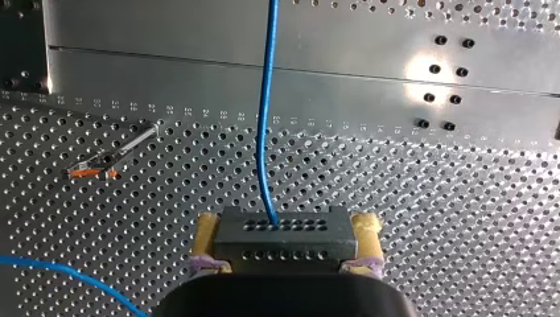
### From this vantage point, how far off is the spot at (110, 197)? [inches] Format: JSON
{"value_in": 18.7}

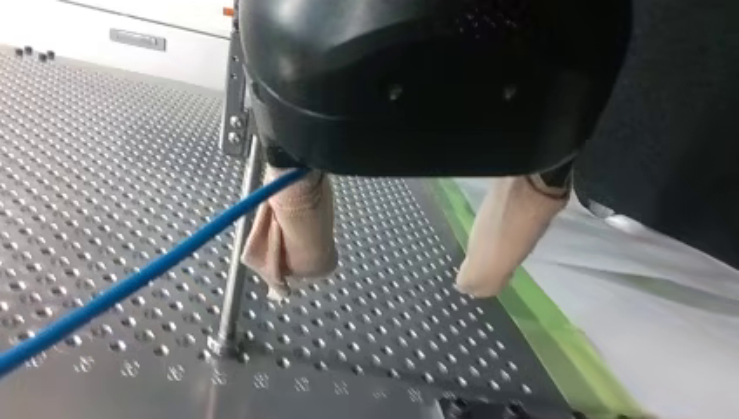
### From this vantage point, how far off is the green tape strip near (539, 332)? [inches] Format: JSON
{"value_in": 14.6}

